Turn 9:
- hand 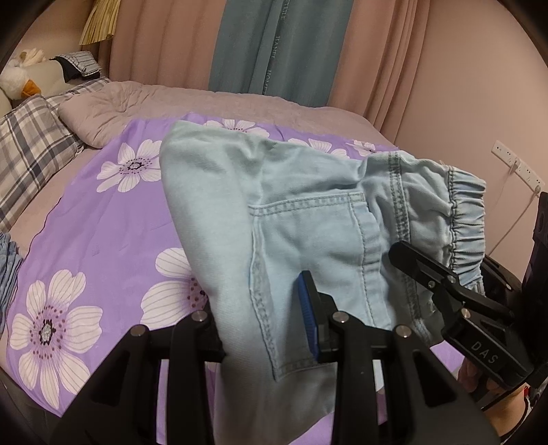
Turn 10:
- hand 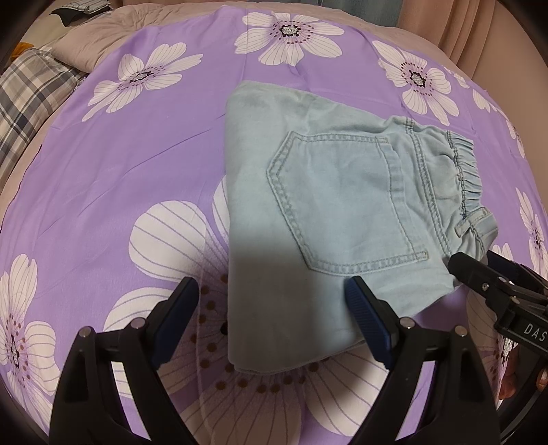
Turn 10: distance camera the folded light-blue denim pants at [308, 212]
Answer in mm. 122
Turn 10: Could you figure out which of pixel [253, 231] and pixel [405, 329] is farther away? pixel [253, 231]
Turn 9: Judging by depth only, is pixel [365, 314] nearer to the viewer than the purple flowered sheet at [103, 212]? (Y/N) Y
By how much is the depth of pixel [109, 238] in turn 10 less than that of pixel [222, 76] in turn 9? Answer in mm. 950
